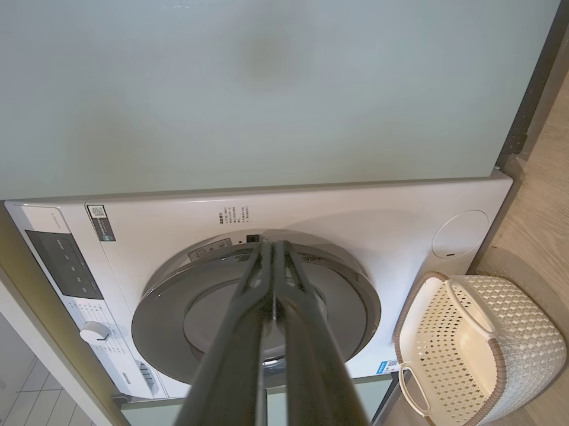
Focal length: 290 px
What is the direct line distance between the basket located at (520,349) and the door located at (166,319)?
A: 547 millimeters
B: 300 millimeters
A
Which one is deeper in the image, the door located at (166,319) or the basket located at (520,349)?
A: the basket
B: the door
B
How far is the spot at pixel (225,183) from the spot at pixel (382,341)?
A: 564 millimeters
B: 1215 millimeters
A
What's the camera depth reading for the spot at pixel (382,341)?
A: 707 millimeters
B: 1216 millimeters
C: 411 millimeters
A
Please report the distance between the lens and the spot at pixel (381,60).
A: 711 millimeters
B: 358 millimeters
B
